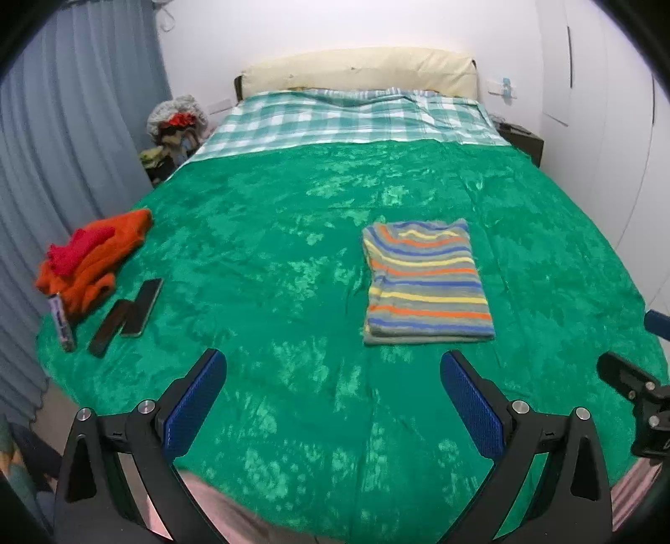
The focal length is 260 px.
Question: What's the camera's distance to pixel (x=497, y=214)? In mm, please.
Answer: 498

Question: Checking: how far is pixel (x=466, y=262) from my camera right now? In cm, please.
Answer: 38.7

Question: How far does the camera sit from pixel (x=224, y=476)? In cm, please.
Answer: 21.2

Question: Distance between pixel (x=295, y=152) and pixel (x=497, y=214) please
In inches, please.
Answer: 31.6

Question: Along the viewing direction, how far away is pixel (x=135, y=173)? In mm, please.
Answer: 1333

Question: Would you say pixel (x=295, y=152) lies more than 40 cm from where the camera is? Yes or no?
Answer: Yes

